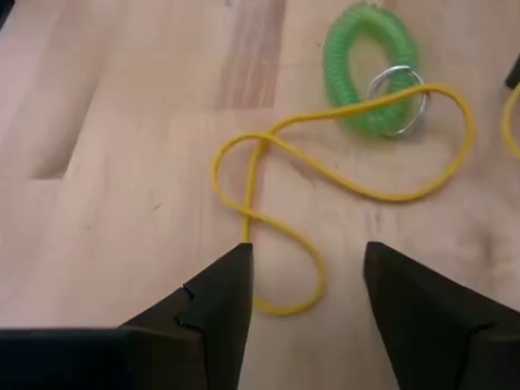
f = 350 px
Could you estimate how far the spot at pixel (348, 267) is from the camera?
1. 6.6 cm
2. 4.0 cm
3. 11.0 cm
3.
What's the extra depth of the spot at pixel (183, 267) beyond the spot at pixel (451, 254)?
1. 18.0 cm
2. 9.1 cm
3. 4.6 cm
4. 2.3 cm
4.
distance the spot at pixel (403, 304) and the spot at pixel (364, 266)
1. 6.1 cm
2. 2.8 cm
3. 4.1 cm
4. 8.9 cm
2.
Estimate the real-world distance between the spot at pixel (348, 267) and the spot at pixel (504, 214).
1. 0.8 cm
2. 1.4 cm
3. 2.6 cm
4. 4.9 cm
4.
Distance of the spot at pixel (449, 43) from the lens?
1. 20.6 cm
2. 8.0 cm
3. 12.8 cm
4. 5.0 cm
3.
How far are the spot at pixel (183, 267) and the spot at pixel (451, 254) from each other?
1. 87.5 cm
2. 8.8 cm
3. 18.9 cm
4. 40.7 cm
2.
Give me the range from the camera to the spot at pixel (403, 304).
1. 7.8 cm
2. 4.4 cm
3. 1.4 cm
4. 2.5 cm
1.
